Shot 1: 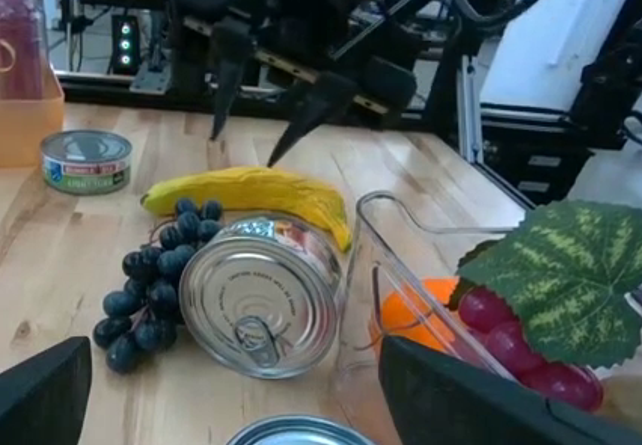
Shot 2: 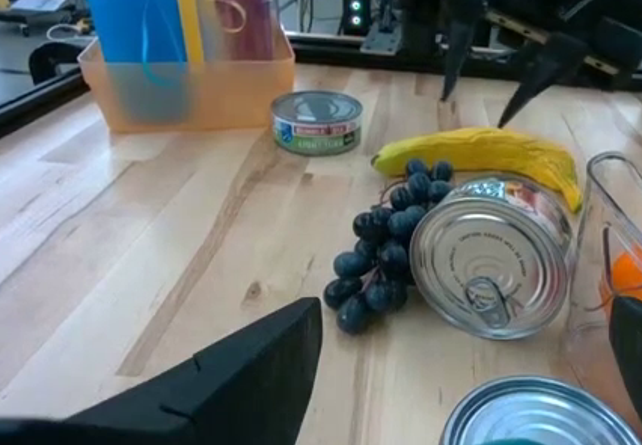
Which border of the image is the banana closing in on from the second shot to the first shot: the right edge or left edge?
left edge
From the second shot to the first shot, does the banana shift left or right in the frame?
left
